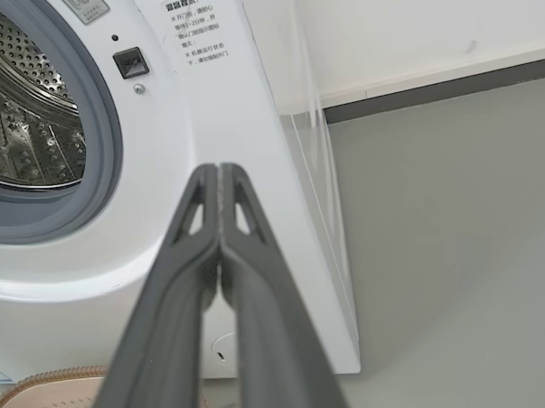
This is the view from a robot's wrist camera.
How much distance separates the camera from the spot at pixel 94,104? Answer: About 34.8 cm
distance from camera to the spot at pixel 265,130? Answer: About 34.2 cm
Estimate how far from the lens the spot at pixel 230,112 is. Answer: About 33.1 cm
